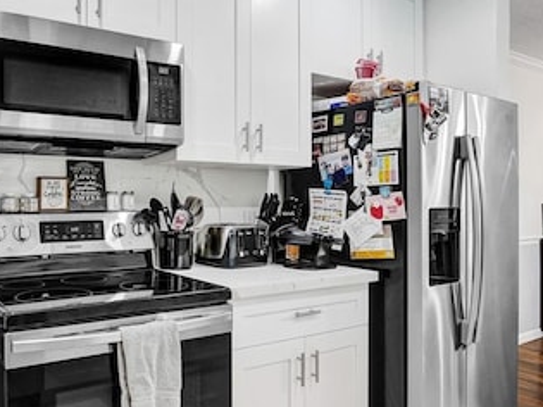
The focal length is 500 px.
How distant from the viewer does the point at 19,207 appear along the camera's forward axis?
183 centimetres

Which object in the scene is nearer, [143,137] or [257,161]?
[143,137]

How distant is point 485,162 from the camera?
2.61 metres

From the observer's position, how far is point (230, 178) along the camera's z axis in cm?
266

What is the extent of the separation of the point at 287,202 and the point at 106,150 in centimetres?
106

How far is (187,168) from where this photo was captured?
8.12 feet

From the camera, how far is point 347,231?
2442mm

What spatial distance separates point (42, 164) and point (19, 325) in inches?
35.1

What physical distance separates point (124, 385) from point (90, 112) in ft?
3.19

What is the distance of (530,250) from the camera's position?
5066 millimetres

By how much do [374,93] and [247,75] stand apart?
0.59 metres

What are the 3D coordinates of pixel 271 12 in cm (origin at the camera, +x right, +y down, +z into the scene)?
(-2, -91, 245)

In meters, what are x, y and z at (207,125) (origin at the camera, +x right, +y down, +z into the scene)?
(-0.29, -0.35, 2.20)

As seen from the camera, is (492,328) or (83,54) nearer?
(83,54)

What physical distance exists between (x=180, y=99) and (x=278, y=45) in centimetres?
70

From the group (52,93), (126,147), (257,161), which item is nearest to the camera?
(52,93)

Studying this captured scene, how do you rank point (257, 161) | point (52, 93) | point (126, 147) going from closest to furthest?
point (52, 93)
point (126, 147)
point (257, 161)

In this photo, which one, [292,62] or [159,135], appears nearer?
[159,135]

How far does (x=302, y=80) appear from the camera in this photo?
8.49ft

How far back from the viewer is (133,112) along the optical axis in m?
1.89

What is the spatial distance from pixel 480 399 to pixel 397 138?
129 cm

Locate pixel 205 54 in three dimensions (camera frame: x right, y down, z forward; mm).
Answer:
(-295, -654, 2188)

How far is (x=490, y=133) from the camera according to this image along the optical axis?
265cm
